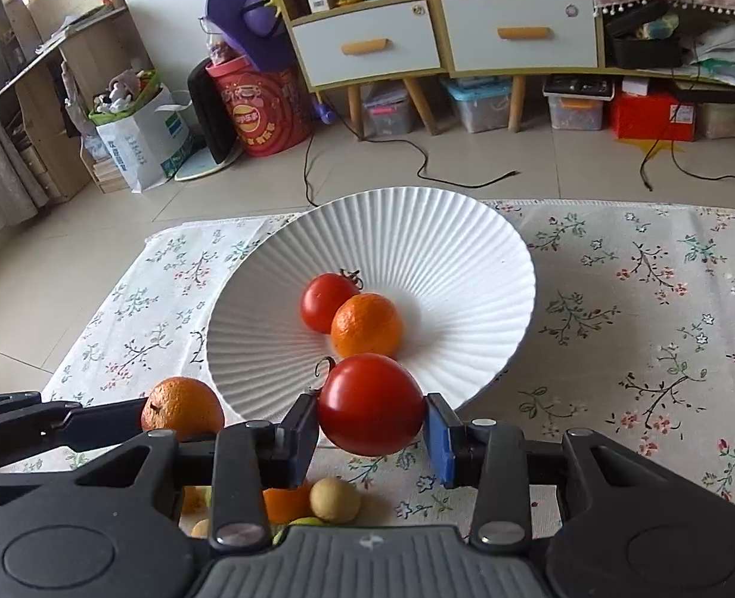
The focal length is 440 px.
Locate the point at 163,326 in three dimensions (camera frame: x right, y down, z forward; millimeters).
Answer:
(-181, 24, 365)

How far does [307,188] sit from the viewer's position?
111.5 centimetres

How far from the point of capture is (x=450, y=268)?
289 millimetres

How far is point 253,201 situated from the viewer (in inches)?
45.92

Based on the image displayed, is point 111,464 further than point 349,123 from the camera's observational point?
No

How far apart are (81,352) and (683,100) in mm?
1264

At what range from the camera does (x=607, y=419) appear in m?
0.209

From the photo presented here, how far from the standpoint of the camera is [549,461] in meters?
0.086

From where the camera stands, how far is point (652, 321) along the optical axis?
0.242 metres

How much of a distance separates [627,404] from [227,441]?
0.704 feet

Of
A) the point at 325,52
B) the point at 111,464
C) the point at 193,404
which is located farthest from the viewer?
the point at 325,52

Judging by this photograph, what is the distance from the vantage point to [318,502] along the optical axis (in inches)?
7.97

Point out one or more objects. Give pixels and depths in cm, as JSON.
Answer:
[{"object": "red tomato", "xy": [371, 404], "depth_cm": 12.8}]

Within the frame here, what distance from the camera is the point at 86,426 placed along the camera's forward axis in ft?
0.494

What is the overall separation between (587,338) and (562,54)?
90.3 centimetres

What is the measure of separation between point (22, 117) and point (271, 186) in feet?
4.764

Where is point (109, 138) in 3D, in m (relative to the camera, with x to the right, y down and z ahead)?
(-0.920, -0.571, 1.316)

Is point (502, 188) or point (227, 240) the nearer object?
point (227, 240)
